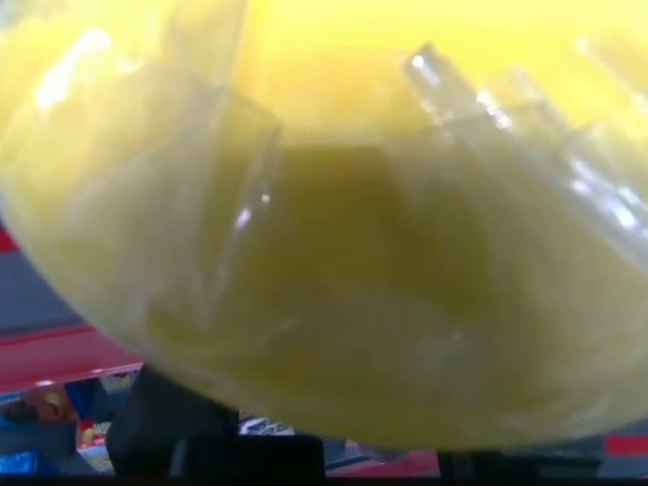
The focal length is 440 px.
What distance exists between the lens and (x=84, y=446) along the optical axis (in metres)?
0.534

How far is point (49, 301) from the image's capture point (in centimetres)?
28.4

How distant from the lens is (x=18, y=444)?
1.880 feet

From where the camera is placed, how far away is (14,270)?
0.979 ft

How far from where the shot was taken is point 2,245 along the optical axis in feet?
0.992

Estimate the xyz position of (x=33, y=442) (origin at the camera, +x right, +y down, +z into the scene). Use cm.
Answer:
(-40.9, 28.1, 57.8)

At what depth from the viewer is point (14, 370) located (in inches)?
10.66

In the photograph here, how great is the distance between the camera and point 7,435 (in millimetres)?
578

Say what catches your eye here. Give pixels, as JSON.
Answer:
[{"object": "translucent yellow lid", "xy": [370, 230]}]

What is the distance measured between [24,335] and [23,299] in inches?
1.17

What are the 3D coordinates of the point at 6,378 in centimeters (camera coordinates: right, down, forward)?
(-21.1, 9.0, 27.1)

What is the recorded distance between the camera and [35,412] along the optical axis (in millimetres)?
584
